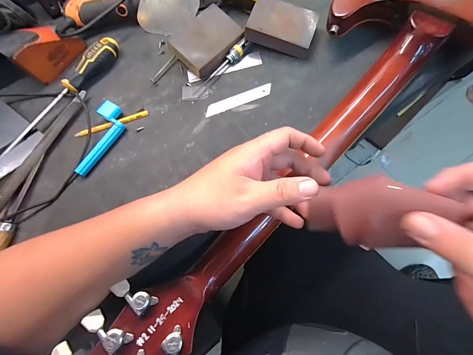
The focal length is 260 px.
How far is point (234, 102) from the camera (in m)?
0.383
